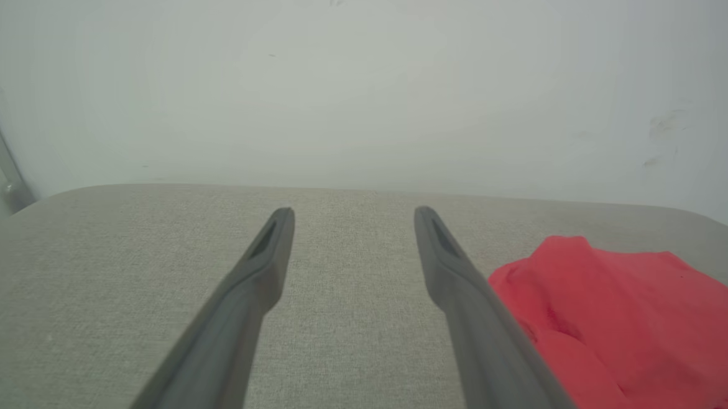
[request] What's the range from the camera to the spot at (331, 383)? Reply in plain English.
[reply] Estimated at 20.4cm.
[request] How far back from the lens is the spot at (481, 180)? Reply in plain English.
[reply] Its depth is about 68.5cm.
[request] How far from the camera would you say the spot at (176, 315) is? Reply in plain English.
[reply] Maybe 23.8cm.
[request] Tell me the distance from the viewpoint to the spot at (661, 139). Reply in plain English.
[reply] Maybe 65.7cm.
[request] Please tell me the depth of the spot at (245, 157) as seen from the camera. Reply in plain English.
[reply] 62.3cm or so.
